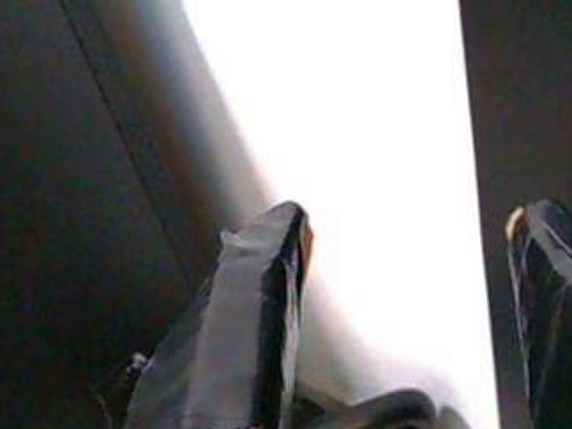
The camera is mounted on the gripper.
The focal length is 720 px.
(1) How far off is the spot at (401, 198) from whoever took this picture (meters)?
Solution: approximately 0.624 m
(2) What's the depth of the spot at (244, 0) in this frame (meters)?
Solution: approximately 0.579 m
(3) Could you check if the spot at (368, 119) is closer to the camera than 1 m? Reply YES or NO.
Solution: YES
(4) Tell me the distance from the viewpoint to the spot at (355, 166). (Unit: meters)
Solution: approximately 0.638 m
